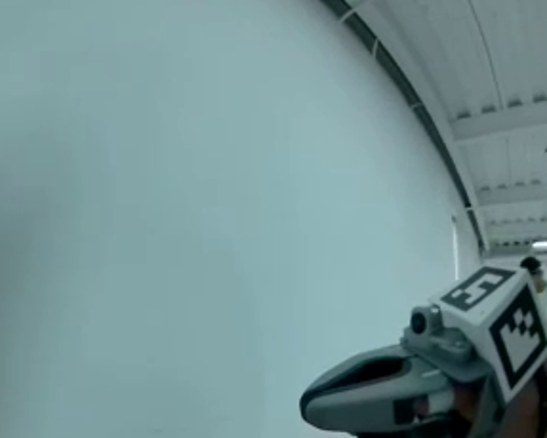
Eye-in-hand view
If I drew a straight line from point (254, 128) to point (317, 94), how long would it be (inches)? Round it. The distance from point (254, 128) to point (317, 94) is 18 in.
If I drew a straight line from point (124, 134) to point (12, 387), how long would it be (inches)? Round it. The distance from point (124, 134) to point (12, 387) is 18 in.
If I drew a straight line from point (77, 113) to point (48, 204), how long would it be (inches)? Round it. The distance from point (77, 113) to point (48, 204) is 7 in.
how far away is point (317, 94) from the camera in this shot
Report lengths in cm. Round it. Point (317, 94) appears at a camera distance of 109 cm.
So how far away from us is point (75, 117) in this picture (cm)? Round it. The camera is separated from point (75, 117) by 41 cm.
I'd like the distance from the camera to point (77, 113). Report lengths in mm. Point (77, 113) lies at roughly 411 mm from the camera.
